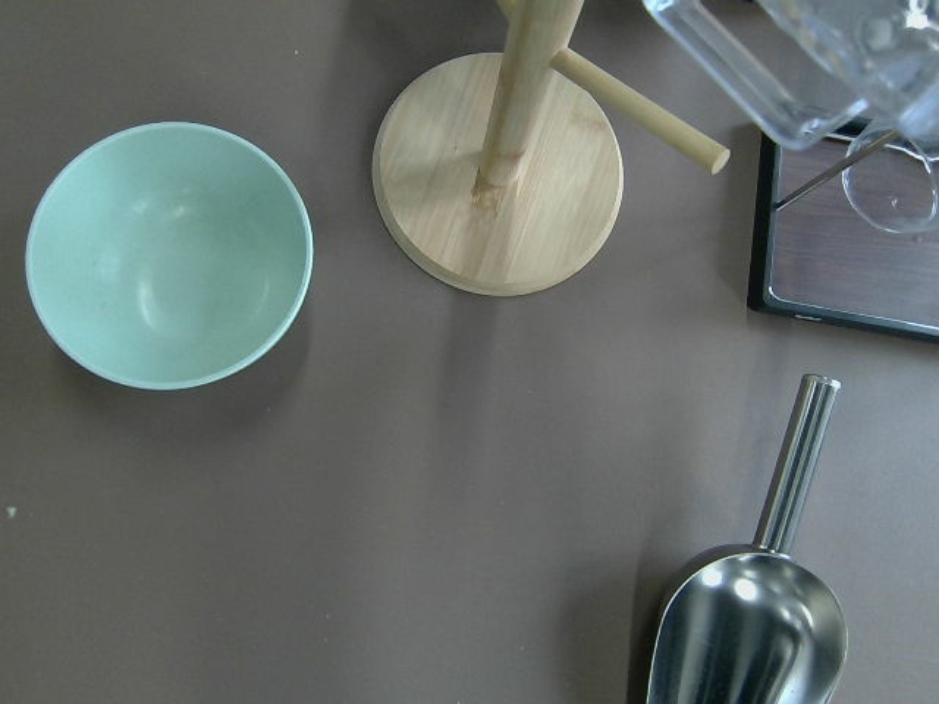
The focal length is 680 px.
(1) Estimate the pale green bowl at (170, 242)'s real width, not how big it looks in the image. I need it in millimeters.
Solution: roughly 133mm
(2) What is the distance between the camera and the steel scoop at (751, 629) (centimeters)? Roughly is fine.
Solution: About 35cm from the camera.
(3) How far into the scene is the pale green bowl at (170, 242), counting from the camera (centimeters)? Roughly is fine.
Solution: It's roughly 37cm from the lens.
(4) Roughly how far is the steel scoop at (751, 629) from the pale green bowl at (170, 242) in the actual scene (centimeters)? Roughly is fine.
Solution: About 37cm apart.
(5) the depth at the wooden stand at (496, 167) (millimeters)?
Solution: I'd estimate 374mm.
